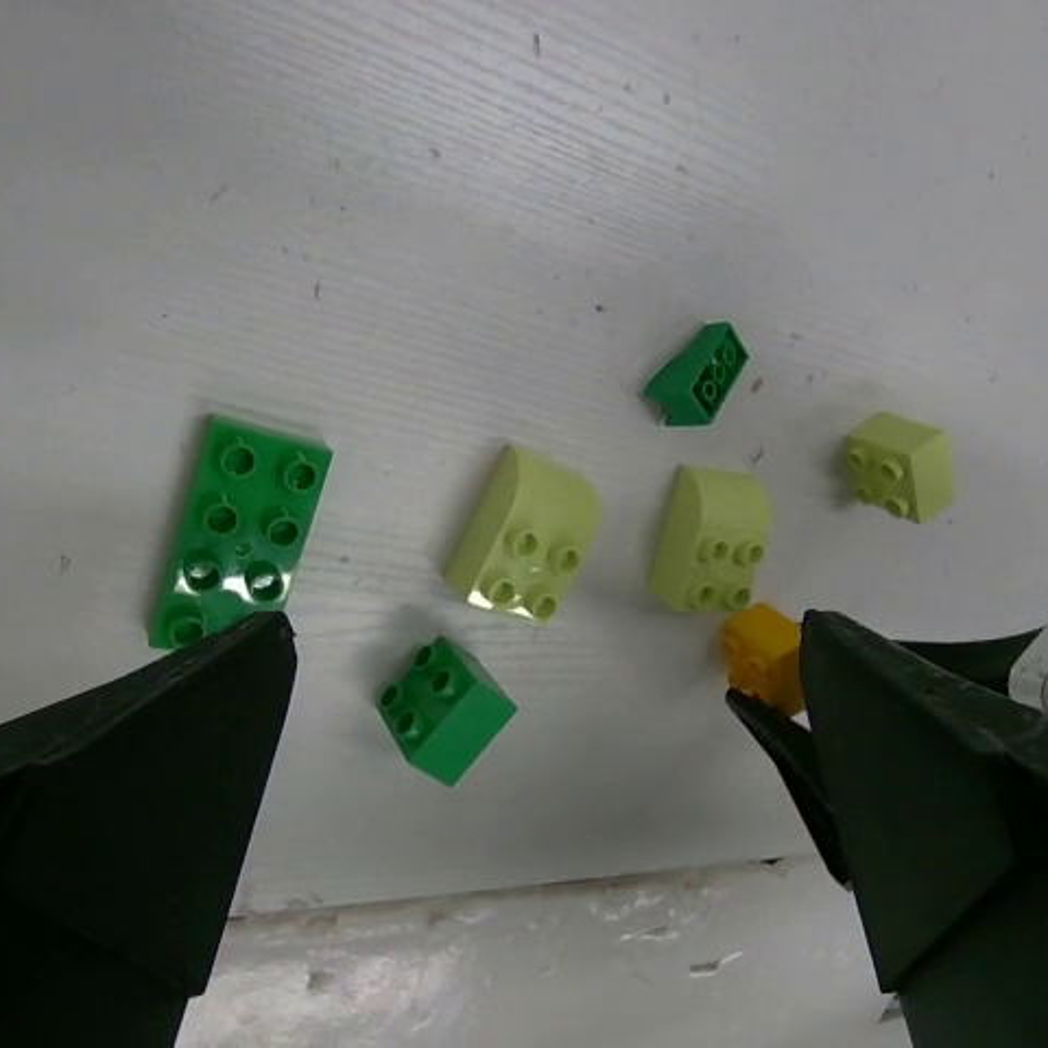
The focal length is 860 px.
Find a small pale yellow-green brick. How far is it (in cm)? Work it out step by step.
Position in the image: (896, 457)
Edge pixels: (848, 467), (950, 467)
Span in the image = 950 - 848 = 102 px
True span ≈ 3.7 cm
Depth = focal length * true span / span in the image = 860 * 3.7 / 102 = 31.2 cm
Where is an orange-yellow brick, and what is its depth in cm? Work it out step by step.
Position in the image: (758, 634)
Edge pixels: (760, 605), (763, 699)
Span in the image = sqrt((763 - 760)^2 + (699 - 605)^2) = 94 px
True span ≈ 3.7 cm
Depth = focal length * true span / span in the image = 860 * 3.7 / 94 = 33.9 cm
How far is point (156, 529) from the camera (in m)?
0.222
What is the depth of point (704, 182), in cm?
26.3
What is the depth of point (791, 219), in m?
0.283
